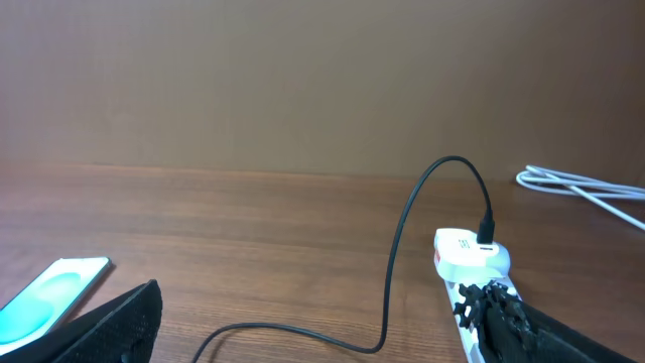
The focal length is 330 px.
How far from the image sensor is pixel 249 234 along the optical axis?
17.76 inches

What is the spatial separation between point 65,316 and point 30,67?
54.2cm

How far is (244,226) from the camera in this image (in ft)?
1.53

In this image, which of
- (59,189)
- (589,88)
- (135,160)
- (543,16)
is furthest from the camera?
(135,160)

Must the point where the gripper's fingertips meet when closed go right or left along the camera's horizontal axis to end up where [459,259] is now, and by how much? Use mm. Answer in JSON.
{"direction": "right", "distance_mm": 141}

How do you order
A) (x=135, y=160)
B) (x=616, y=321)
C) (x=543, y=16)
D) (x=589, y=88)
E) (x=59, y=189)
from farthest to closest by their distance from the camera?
(x=135, y=160) > (x=59, y=189) > (x=589, y=88) > (x=543, y=16) > (x=616, y=321)

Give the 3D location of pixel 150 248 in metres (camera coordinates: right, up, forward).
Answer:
(-0.218, -0.088, 0.420)

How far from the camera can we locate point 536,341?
0.07m

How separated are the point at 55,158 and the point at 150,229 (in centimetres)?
41.7

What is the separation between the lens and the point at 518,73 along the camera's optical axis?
1.725 ft

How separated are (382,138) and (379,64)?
131 millimetres

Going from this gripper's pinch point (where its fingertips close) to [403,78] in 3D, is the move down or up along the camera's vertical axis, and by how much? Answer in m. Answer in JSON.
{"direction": "up", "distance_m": 0.207}

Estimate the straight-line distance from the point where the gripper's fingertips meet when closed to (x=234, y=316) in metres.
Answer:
0.26

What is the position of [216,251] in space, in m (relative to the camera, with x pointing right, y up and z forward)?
(-0.131, -0.090, 0.416)

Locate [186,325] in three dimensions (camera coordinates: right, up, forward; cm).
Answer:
(-12.7, -13.9, 31.2)

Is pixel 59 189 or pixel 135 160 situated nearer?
pixel 59 189

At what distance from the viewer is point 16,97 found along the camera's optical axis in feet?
2.11

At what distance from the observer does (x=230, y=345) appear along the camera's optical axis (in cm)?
29.2

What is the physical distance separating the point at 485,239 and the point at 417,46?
1.103ft

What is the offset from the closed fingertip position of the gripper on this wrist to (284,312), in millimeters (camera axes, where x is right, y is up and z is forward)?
(-34, -97, 232)

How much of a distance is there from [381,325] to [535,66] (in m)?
0.48

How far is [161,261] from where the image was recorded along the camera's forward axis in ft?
1.30

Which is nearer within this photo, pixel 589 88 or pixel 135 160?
pixel 589 88

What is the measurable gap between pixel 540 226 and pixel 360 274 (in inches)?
11.37

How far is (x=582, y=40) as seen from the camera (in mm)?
495

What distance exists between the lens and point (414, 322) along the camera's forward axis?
315 mm

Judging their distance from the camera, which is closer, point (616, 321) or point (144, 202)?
point (616, 321)
